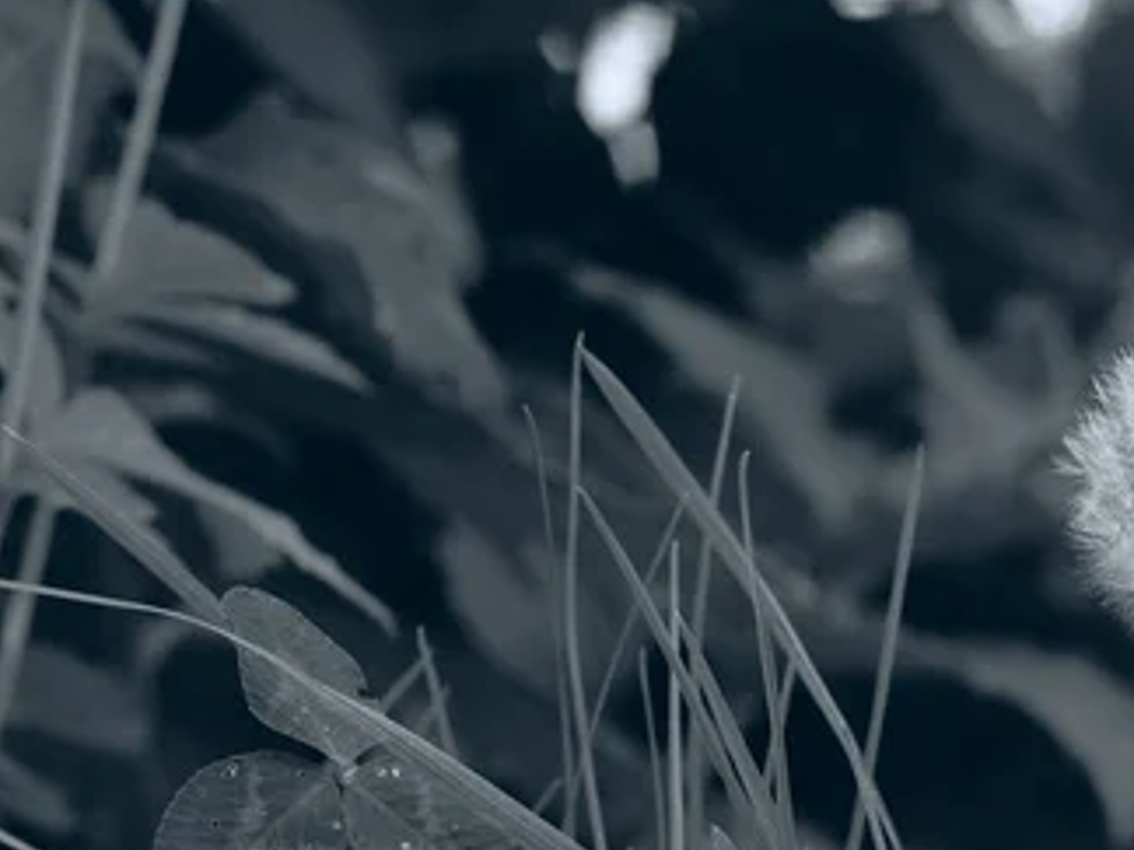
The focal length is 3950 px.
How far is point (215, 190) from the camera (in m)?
0.598
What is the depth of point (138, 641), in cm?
58.7
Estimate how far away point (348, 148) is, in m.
0.596
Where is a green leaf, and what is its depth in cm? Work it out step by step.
Location: (166, 473)
Opposite edges: (61, 411), (390, 613)
Apparent size = √((390 - 61)² + (613 - 411)²) = 386 px
Physical size ≈ 5.0 cm
Depth = focal length · physical size / apparent size = 3950 · 5.0 / 386 = 51.2 cm
